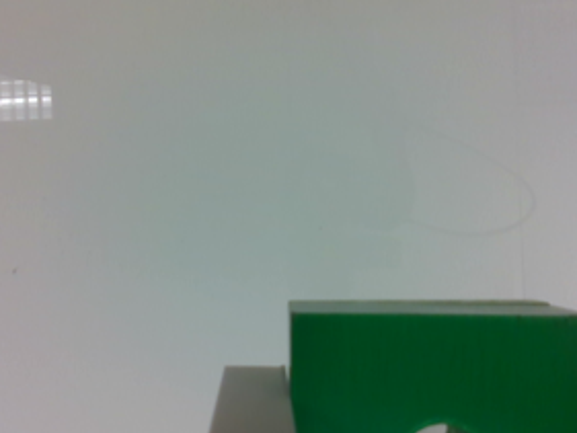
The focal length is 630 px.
(1) Tell me the distance from the viewpoint to pixel <278, 189>. Use inches. No need to be exact.
Solution: approximately 15 inches
(2) depth of pixel <573, 1>
Use inches. No need to be exact.
Solution: approximately 15 inches
(3) Depth-wise, which is further back, pixel <543, 413> or pixel <333, 87>?
Solution: pixel <333, 87>
(4) Work out how far pixel <136, 325> is from the camera's viewpoint. Use inches. No need to be exact.
Solution: approximately 15 inches
(5) Does pixel <356, 335> or pixel <360, 58> sit farther from the camera?
Solution: pixel <360, 58>
